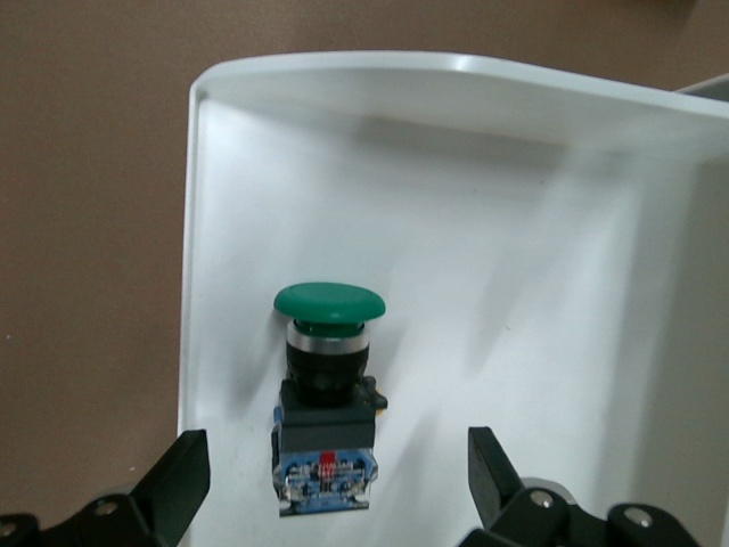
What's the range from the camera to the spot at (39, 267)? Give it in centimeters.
22.1 cm
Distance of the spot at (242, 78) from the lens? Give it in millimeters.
137 mm
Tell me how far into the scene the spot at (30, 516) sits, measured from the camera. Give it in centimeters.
10.0 cm
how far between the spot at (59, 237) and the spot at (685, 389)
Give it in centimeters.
30.9 cm
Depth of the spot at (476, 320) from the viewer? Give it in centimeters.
19.1 cm
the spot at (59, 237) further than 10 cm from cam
yep
